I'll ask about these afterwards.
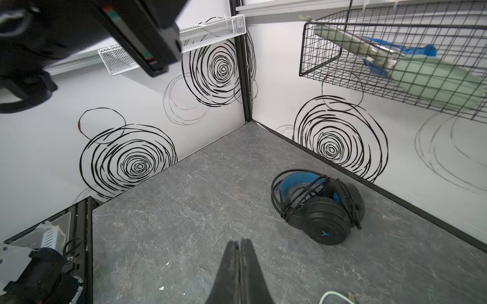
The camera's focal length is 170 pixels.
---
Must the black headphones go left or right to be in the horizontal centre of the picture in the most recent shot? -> Left
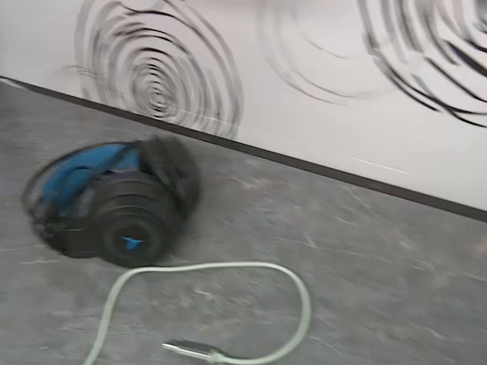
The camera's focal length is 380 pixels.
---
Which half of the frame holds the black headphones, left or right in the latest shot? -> Left
